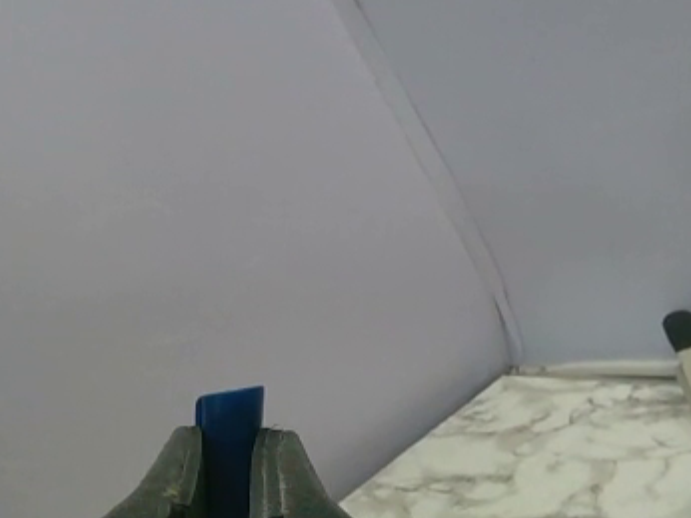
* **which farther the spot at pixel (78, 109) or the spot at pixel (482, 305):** spot at pixel (482, 305)
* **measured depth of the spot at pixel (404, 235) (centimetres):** 89.2
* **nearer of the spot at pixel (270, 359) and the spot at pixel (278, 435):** spot at pixel (278, 435)
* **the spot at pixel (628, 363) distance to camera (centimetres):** 81.1
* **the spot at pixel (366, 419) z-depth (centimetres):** 84.6
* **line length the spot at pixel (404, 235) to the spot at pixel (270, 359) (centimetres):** 21.4
